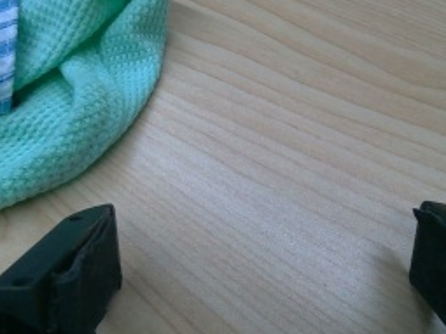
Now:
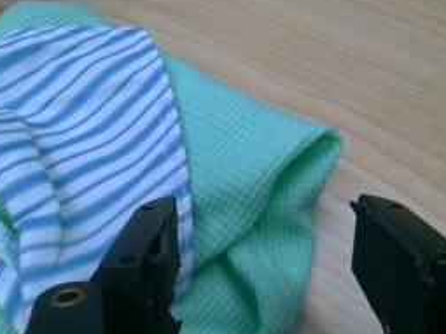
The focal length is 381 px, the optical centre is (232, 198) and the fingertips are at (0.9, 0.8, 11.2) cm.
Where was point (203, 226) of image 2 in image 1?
[31, 41]
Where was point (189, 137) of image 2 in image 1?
out of view
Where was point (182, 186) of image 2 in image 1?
[9, 0]
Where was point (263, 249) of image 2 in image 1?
[102, 68]
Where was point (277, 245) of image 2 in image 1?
[120, 69]
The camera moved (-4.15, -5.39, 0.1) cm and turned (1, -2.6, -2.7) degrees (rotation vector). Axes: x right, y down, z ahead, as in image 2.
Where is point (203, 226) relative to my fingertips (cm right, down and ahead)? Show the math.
In image 1: (31, 41)
Lens distortion: small
With the camera's turn undone = (31, 41) rotated by (-1, 2.6, 2.7) degrees = (61, 43)
Parallax in y = 43 - 226 = -183 px
Pixels from centre = 43 - 198 = -155 px
Depth = (focal length * move down - pixels from centre * move ahead) / parallax = (381 * (-5.39) - (-155) * 0.1) / (-183) = (-2053.59 - (-15.5)) / (-183) = -2038.09 / (-183) = 11.1 cm
Right of the camera = (x - centre x) * depth / focal length = (203 - 232) * 11.1 / 381 = -0.8 cm
Down from the camera = (y - centre y) * depth / focal length = (226 - 198) * 11.1 / 381 = 0.8 cm
Offset = (right, down, depth) - fingertips = (-0.8, 0.8, 11.1) - (0.9, 0.8, 11.2) = (-1.7, 0.0, -0.1) cm
If I closed now, would that point be between the fingertips? yes
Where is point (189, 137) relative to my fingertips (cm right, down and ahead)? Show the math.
In image 1: out of view, so can't triangulate
Estimated depth ~ 12.4 cm
Right of the camera = (x - centre x) * depth / focal length = (189 - 232) * 12.4 / 381 = -1.4 cm
Down from the camera = (y - centre y) * depth / focal length = (137 - 198) * 12.4 / 381 = -2.0 cm
Offset = (right, down, depth) - fingertips = (-1.4, -2.0, 12.4) - (0.9, 0.8, 11.2) = (-2.3, -2.8, 1.2) cm
If I closed now, would that point be between the fingertips? no
